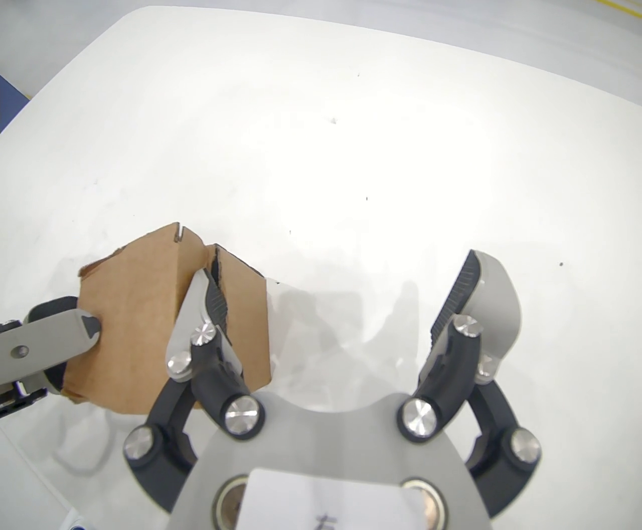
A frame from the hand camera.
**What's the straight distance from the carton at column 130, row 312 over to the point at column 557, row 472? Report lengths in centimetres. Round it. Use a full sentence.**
Between the carton at column 130, row 312 and the point at column 557, row 472, the distance is 28 centimetres.

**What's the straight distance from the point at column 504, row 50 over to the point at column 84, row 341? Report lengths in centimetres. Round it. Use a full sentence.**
Between the point at column 504, row 50 and the point at column 84, row 341, the distance is 205 centimetres.

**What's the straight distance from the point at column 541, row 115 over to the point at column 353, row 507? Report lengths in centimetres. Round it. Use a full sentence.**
Between the point at column 541, row 115 and the point at column 353, row 507, the distance is 37 centimetres.

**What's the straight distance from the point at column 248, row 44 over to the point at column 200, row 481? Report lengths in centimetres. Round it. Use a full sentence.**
Between the point at column 248, row 44 and the point at column 200, row 481, the distance is 46 centimetres.

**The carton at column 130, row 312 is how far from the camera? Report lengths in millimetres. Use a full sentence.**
The estimated depth of the carton at column 130, row 312 from the camera is 108 millimetres.

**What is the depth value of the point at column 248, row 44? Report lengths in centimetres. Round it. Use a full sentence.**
Looking through the camera, the point at column 248, row 44 is about 33 centimetres away.

